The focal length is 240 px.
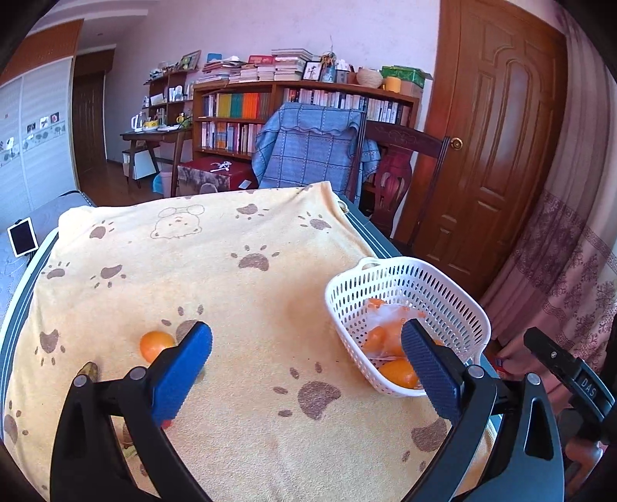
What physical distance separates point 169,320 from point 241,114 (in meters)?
1.623

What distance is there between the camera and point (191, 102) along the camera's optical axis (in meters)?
1.728

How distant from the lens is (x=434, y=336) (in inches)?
10.61

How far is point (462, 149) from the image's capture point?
3.373 ft

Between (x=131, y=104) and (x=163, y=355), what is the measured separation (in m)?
4.120

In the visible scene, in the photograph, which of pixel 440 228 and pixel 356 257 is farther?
pixel 440 228

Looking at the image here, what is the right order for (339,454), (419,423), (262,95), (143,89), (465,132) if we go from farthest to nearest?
(143,89)
(262,95)
(465,132)
(419,423)
(339,454)

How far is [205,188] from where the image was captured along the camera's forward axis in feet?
4.406

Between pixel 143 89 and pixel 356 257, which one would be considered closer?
pixel 356 257

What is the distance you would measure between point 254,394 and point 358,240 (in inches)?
12.86

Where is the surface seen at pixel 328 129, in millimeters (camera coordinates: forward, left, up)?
(988, -100, 579)

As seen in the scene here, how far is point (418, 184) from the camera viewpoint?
125.4 cm

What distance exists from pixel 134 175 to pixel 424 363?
10.431ft

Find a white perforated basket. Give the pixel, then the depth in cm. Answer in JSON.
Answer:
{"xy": [401, 262], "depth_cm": 29.8}

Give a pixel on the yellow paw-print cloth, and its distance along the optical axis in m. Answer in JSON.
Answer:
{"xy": [239, 294], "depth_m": 0.303}

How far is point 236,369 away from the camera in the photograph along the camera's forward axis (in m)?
0.222

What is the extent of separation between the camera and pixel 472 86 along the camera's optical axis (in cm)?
80.7

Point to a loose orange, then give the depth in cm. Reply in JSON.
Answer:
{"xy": [154, 345], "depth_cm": 19.2}

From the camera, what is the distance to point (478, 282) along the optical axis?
4.245ft

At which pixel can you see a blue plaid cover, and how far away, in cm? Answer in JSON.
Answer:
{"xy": [309, 151], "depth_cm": 109.9}

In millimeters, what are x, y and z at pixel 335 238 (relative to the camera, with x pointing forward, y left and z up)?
(439, -54, 31)
